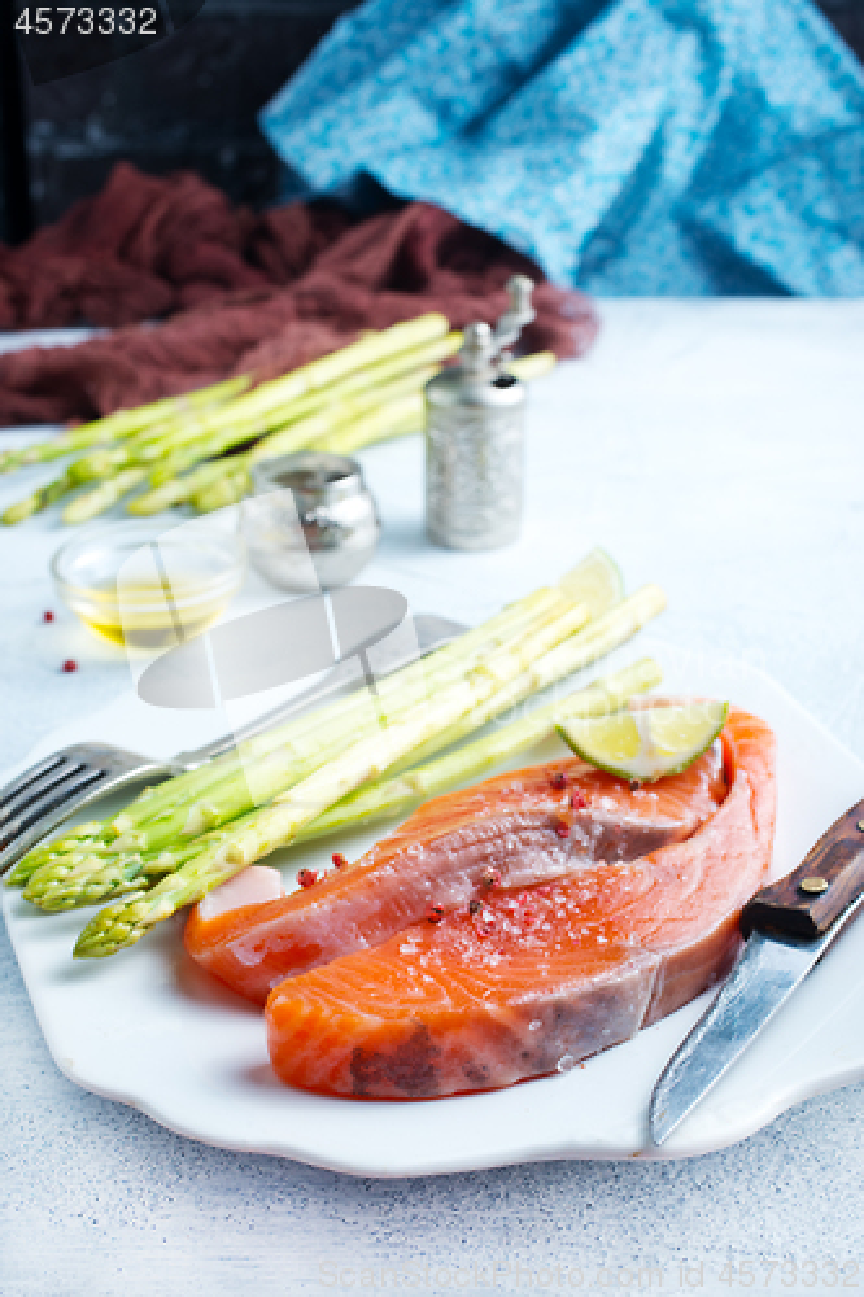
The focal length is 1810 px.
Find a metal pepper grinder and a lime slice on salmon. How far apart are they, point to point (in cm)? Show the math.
Metal pepper grinder: at (478, 437), depth: about 72.3 cm
Lime slice on salmon: at (647, 737), depth: about 54.1 cm
Difference in the image plane: about 12.0 cm
Depth difference = 72.3 - 54.1 = 18.2 cm
Straight-line distance = sqrt(difference in the image plane^2 + depth difference^2) = sqrt(12.0^2 + 18.2^2) = 21.8 cm
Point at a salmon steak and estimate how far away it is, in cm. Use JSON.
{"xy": [509, 932], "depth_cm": 48.2}
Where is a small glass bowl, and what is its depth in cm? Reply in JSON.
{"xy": [149, 579], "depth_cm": 66.7}
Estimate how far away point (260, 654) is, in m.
0.581
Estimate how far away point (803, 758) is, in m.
0.552
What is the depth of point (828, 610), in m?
0.706
